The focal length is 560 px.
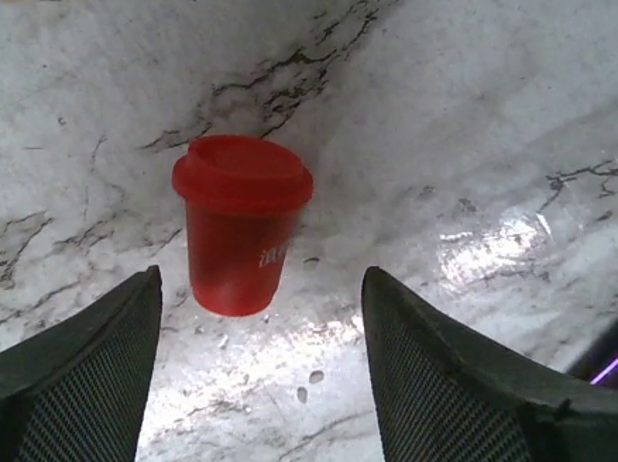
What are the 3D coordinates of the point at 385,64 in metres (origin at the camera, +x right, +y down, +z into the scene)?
(0.021, -0.045, 0.151)

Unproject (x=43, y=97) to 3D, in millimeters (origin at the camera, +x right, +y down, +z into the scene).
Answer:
(-79, -40, 158)

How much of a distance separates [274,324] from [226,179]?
0.064 metres

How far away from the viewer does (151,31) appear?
0.495 feet

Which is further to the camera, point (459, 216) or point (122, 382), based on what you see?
point (459, 216)

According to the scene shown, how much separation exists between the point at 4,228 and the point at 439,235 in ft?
0.448

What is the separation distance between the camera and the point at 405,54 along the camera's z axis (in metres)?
0.150

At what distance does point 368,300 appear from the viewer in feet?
0.457

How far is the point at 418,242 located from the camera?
166mm

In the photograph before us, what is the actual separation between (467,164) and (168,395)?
0.403ft

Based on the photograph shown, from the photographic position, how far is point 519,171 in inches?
6.23

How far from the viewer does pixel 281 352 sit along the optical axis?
180 millimetres

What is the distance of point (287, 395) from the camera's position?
0.608 feet

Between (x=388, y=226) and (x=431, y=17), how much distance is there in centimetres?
5.9

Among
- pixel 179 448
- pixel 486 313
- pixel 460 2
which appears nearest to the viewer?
pixel 460 2

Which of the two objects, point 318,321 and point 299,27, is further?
point 318,321

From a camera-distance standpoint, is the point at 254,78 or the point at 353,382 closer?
the point at 254,78

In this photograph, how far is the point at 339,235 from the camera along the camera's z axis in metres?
0.167

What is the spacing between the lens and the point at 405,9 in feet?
0.480

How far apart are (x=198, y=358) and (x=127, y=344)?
75 mm

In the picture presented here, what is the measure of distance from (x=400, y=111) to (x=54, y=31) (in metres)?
0.101

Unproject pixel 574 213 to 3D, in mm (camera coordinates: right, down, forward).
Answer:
(75, -5, 161)

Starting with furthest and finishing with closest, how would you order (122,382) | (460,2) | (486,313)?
(486,313) > (460,2) > (122,382)
